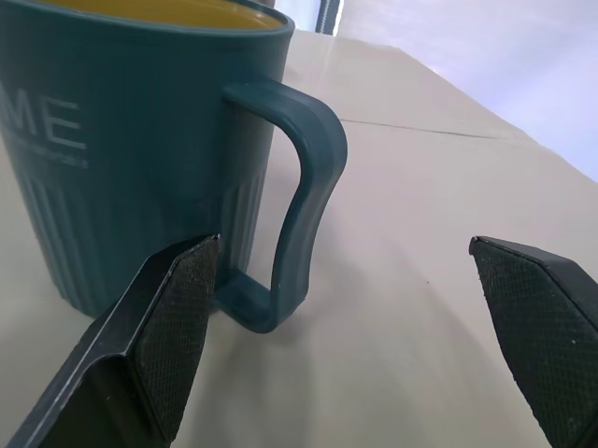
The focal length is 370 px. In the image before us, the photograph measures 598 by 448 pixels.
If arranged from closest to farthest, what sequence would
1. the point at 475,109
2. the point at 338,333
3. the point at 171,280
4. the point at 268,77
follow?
the point at 171,280 → the point at 268,77 → the point at 338,333 → the point at 475,109

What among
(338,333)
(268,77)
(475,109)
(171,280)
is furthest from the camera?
(475,109)

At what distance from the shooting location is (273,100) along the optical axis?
3.40 inches

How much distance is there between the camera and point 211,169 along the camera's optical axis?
0.324 feet

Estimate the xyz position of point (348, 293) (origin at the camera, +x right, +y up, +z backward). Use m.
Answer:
(0.023, -0.030, -0.156)

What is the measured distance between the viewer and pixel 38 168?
92 millimetres

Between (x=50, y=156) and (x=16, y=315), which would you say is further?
(x=16, y=315)

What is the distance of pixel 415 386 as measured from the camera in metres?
0.125

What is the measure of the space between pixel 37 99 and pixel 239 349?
0.301 feet

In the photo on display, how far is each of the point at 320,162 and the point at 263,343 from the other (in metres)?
0.072

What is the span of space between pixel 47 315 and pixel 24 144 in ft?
0.209

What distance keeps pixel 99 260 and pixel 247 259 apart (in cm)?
5.2

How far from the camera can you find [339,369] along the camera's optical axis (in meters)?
0.127

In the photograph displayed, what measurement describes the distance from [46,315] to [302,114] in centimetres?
11.0

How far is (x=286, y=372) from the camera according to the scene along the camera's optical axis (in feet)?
0.400

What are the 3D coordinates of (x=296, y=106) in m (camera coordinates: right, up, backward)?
(0.001, 0.028, -0.088)

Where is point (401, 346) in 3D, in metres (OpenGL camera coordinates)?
(0.040, -0.047, -0.139)

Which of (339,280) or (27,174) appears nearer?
(27,174)

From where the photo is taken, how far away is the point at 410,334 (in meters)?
0.144

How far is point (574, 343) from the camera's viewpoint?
63 millimetres

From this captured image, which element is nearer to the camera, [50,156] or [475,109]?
[50,156]

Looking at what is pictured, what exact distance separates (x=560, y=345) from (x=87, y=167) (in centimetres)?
10.7

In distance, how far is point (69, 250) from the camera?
0.109 meters
